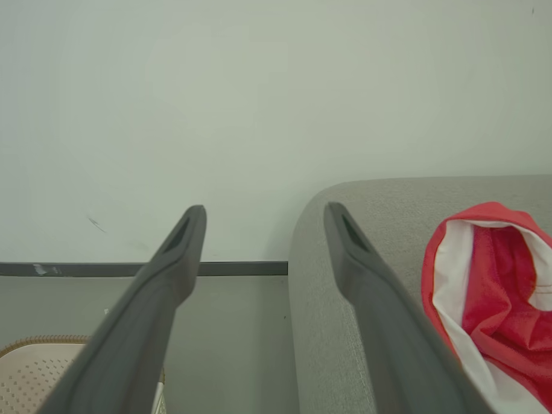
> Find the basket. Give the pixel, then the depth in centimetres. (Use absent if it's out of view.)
(26, 373), 44.1 cm
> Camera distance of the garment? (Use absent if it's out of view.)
20.5 cm.
